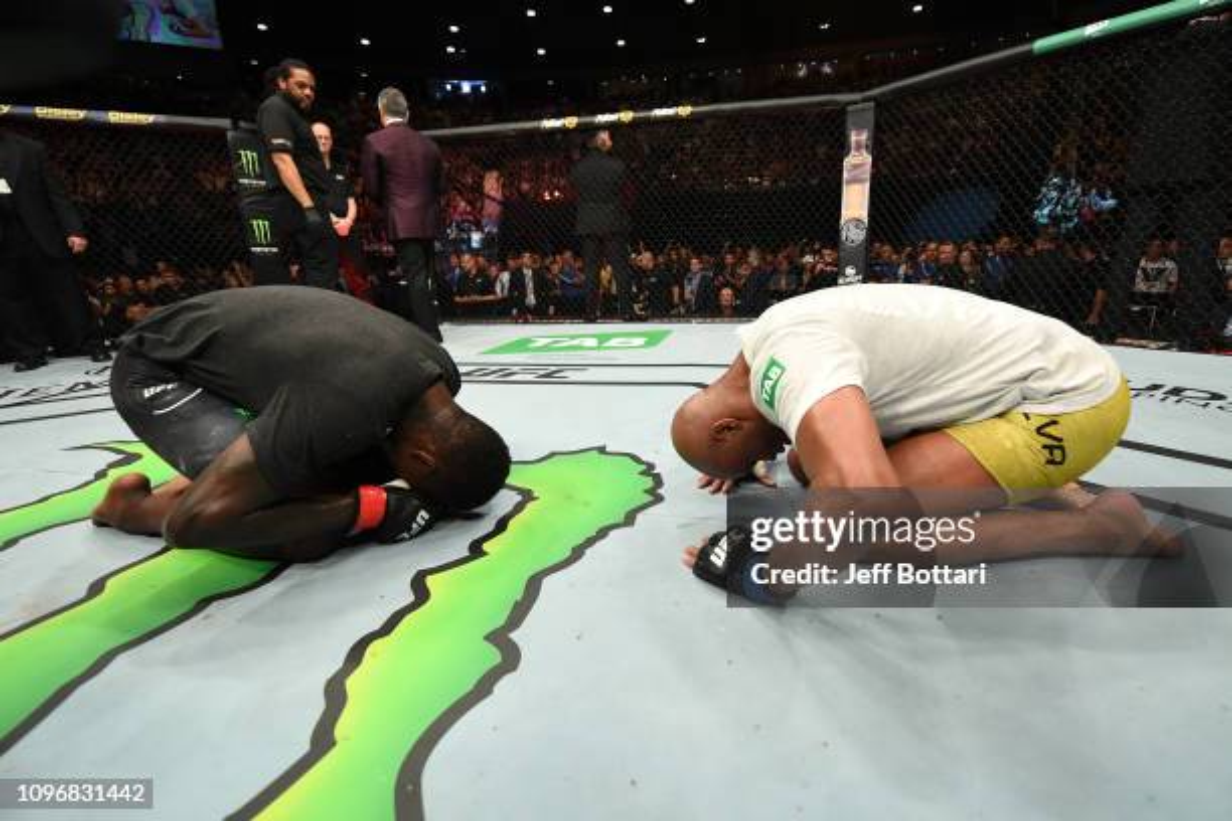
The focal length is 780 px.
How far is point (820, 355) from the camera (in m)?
1.352
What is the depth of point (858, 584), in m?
1.450
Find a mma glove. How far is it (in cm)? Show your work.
Pixel: (391, 514)
Edge pixels: (359, 510), (435, 520)
Span in the image = sqrt((435 - 359)^2 + (520 - 510)^2) = 77 px
Actual span: about 17.8 cm
Distance = focal length * actual span / span in the image = 780 * 17.8 / 77 = 180.3 cm
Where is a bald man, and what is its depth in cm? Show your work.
Pixel: (922, 417)
Edge pixels: (697, 393), (1112, 445)
Span in the image = sqrt((1112 - 697)^2 + (445 - 393)^2) = 418 px
Actual span: about 81.9 cm
Distance = focal length * actual span / span in the image = 780 * 81.9 / 418 = 152.8 cm
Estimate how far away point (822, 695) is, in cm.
121.9
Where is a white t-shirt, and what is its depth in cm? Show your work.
Pixel: (920, 357)
Edge pixels: (743, 349), (1118, 369)
Span in the image = sqrt((1118 - 743)^2 + (369 - 349)^2) = 376 px
Actual span: about 73.0 cm
Distance = focal length * actual span / span in the image = 780 * 73.0 / 376 = 151.4 cm
